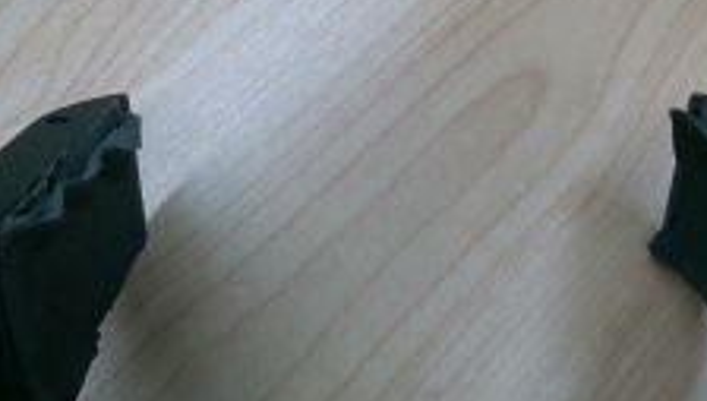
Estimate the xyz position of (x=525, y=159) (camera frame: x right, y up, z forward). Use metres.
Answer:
(0.027, 0.006, 0.107)

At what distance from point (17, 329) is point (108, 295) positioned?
0.061ft

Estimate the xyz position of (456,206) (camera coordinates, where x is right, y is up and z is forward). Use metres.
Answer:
(0.016, -0.001, 0.104)

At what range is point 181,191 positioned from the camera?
105mm

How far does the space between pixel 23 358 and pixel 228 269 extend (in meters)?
0.038

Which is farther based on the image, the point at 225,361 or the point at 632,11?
the point at 632,11

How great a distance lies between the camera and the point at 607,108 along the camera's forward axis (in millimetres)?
110

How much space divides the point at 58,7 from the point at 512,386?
0.096 m

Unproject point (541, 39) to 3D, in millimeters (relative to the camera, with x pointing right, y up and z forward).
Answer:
(32, 27, 114)

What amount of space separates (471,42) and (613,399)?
0.194ft

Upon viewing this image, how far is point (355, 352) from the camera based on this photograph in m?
0.096

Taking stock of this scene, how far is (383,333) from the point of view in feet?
0.319

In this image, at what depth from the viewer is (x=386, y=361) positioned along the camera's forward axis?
0.096 m

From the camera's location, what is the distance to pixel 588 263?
0.101 metres

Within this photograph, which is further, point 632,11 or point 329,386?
point 632,11

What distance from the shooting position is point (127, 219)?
8.7 centimetres

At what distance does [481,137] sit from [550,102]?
13 millimetres

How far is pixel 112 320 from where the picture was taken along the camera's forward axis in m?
0.098

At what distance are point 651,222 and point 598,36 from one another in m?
0.033

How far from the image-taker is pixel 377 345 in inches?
3.80
